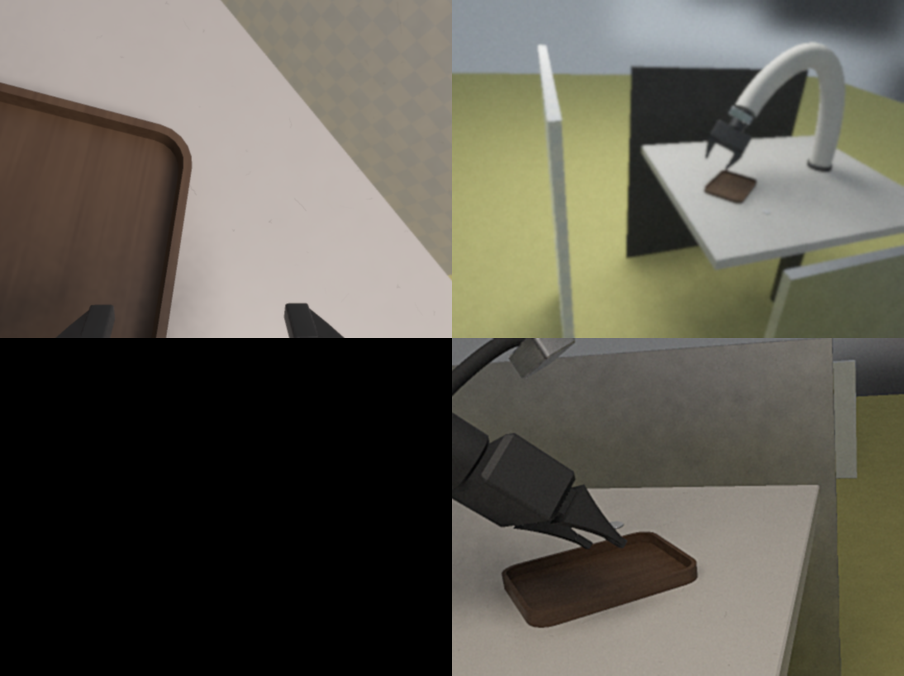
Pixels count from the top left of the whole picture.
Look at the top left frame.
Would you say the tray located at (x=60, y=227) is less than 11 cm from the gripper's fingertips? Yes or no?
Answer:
Yes
